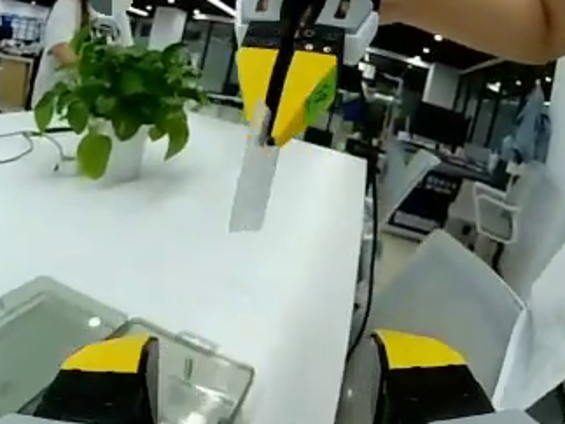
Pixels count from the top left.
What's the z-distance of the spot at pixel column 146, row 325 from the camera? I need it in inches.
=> Roughly 11.5in
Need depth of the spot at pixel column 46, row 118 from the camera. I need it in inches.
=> Roughly 22.1in
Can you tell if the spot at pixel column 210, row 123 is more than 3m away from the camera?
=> No
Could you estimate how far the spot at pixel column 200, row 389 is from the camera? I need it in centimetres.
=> Roughly 29.0cm
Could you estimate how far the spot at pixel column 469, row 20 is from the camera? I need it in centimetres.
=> Roughly 27.4cm
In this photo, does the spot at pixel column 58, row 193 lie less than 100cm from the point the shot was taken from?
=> Yes
